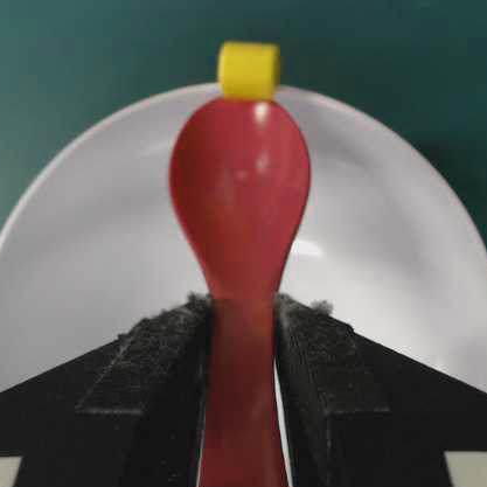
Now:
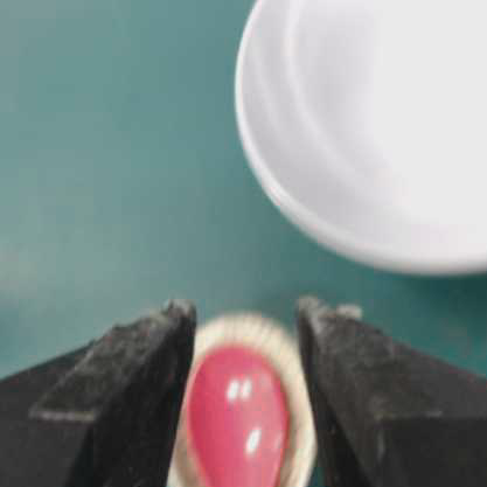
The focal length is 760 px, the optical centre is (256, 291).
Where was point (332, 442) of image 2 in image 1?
on the gripper
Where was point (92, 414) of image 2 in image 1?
on the gripper
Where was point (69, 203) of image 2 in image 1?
out of view
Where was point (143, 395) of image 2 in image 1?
on the gripper
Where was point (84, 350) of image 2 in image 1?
on the gripper
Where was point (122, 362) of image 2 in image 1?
on the gripper
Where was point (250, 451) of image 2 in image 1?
out of view
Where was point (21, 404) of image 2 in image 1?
on the gripper
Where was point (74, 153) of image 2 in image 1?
out of view
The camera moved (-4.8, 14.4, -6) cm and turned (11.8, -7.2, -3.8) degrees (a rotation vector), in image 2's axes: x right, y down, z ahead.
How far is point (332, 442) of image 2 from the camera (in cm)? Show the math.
Same point in image 1: it moves with the camera, so can't triangulate
Depth: about 12.7 cm
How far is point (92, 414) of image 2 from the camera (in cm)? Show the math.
Same point in image 1: it moves with the camera, so can't triangulate
Depth: about 9.0 cm
